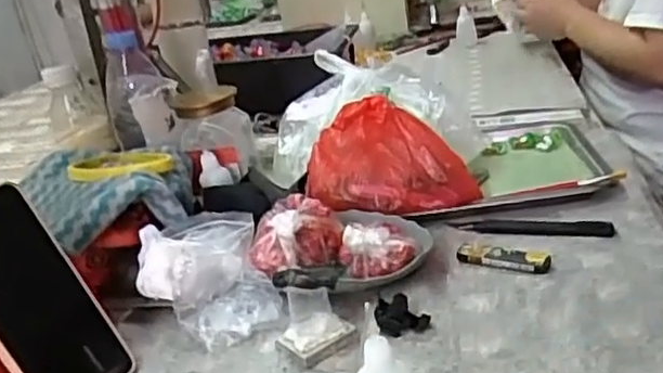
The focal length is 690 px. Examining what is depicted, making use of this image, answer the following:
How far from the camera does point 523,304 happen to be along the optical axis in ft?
1.662

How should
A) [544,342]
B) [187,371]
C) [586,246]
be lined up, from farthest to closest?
[586,246], [187,371], [544,342]

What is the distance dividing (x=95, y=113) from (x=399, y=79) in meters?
0.325

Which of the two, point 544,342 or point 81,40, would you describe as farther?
point 81,40

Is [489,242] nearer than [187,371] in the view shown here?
No

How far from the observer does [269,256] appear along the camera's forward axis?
0.574 m

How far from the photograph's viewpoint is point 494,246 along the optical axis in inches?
23.00

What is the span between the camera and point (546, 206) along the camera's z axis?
2.107 feet

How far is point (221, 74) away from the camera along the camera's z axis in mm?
1126

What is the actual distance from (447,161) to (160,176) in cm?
26.7

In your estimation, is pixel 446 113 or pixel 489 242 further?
pixel 446 113

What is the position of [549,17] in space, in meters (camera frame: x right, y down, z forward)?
(0.354, -0.270, 1.116)

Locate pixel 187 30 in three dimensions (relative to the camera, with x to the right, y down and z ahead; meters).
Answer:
(-0.195, -0.212, 0.999)

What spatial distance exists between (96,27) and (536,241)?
583 mm

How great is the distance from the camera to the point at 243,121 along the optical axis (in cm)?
76.4

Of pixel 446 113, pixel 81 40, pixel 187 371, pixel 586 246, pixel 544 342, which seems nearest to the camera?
pixel 544 342

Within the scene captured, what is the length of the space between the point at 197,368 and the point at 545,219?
13.15 inches

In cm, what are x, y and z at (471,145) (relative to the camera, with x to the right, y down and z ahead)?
(15.7, -4.4, 76.3)

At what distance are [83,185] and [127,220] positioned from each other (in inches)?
2.03

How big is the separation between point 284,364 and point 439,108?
35.6cm

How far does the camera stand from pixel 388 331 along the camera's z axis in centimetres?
50.6

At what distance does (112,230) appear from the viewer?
60.6 cm

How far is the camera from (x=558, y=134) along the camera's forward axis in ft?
2.573
